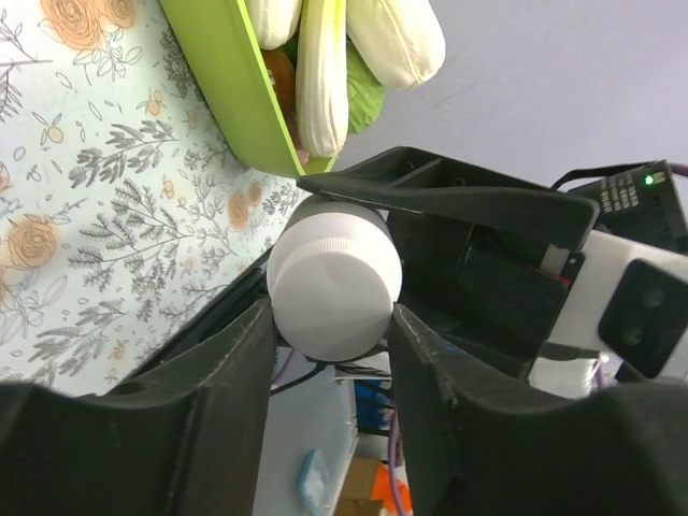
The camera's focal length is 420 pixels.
- Can you tell me which is farther away, the surface at (278, 174) or the surface at (377, 418)?
- the surface at (377, 418)
- Taking depth into account, what's the distance between the surface at (34, 440) and the surface at (278, 174)? Roughly is fine.
- 39 centimeters
- closer one? the surface at (34, 440) / the surface at (327, 135)
- the surface at (34, 440)
- Give the depth of the surface at (423, 350) relative to the camera. Roughly is fine.
- 10 centimeters
